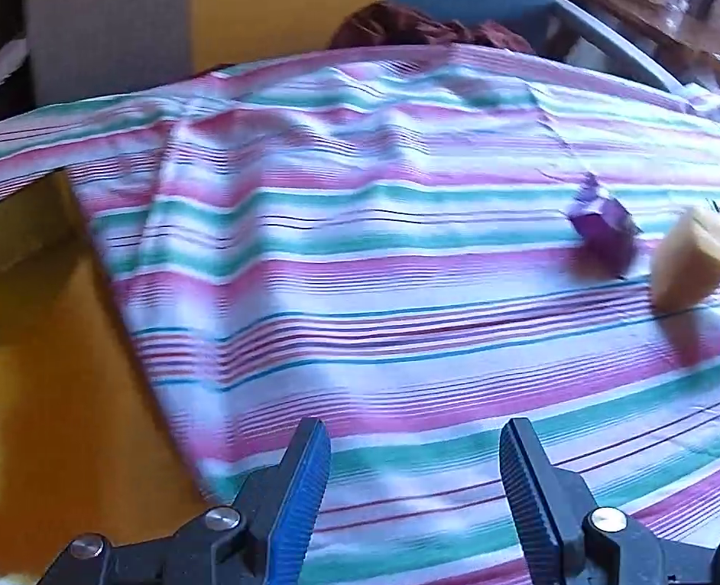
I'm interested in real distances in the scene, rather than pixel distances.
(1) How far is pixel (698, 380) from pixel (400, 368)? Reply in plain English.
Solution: The estimated distance from pixel (400, 368) to pixel (698, 380) is 191 millimeters.
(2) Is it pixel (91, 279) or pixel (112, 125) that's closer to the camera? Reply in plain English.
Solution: In the comparison between pixel (91, 279) and pixel (112, 125), the closer to the camera is pixel (91, 279).
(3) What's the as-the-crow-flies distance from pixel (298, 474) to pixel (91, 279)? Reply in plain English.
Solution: The 3D distance between pixel (298, 474) and pixel (91, 279) comes to 241 millimeters.
